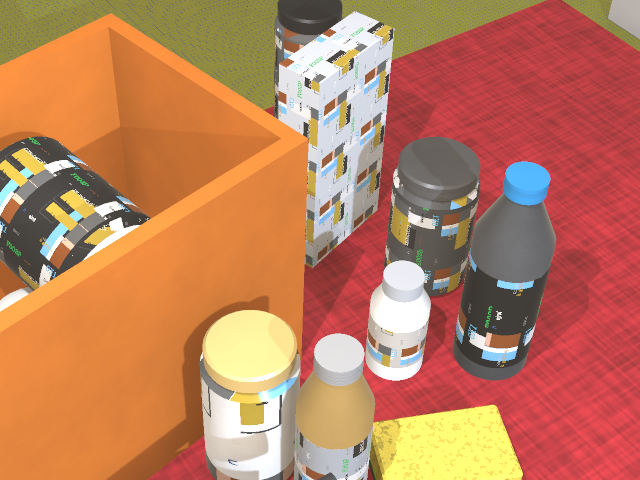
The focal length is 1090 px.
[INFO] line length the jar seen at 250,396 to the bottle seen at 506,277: 204 millimetres
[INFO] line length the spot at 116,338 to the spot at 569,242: 457 millimetres
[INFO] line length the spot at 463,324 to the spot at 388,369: 66 millimetres
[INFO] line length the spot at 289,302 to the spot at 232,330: 95 millimetres
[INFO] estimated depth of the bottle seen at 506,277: 763 millimetres
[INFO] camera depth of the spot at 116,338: 653 millimetres
